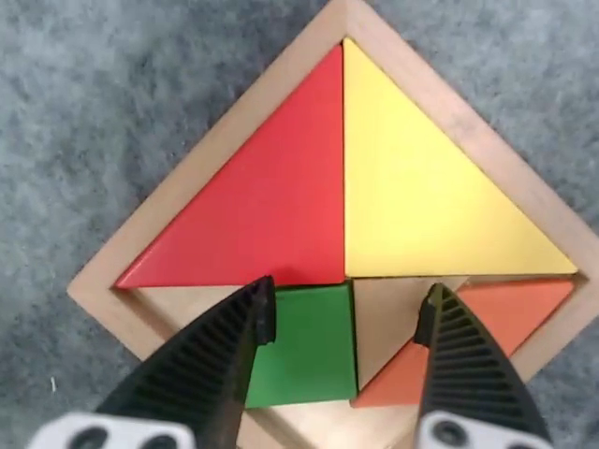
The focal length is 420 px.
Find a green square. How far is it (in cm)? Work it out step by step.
Position in the image: (304, 341)
Opposite edges: (296, 287), (302, 402)
Span in the image = √((302 − 296)² + (402 − 287)²) = 115 px
Real span ≈ 3.6 cm
Distance = focal length × real span / span in the image = 420 × 3.6 / 115 = 13.1 cm
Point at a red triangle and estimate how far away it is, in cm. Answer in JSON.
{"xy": [263, 207], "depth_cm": 12.7}
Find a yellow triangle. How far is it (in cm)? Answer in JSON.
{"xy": [421, 196], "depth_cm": 12.6}
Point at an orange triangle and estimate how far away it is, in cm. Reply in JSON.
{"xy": [515, 299], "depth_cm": 12.7}
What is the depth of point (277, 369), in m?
0.131
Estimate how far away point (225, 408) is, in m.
0.083
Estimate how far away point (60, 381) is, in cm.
14.2
